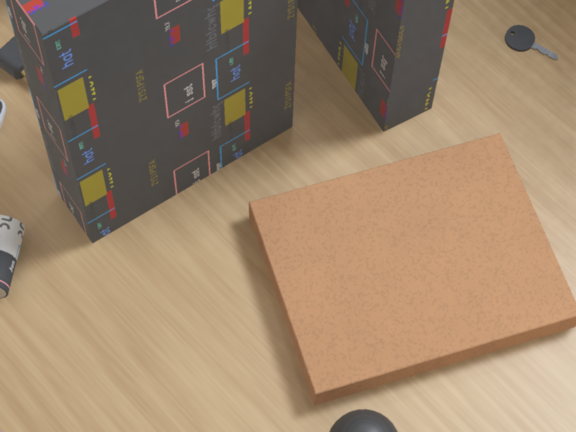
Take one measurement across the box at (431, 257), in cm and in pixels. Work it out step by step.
Physical size ~ 22.7 cm
Edge pixels: (279, 304), (540, 225)
Size in the image = sqrt((540 - 279)**2 + (304 - 225)**2) = 273 px
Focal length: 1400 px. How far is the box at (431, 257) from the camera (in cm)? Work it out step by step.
Distance = focal length * physical size / size in the image = 1400 * 22.7 / 273 = 116.4 cm
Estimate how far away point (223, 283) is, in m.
1.160
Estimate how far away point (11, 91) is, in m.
1.240
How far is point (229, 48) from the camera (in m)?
1.055
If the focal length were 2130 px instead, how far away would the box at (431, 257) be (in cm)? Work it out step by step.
Distance = focal length * physical size / size in the image = 2130 * 22.7 / 273 = 177.1 cm
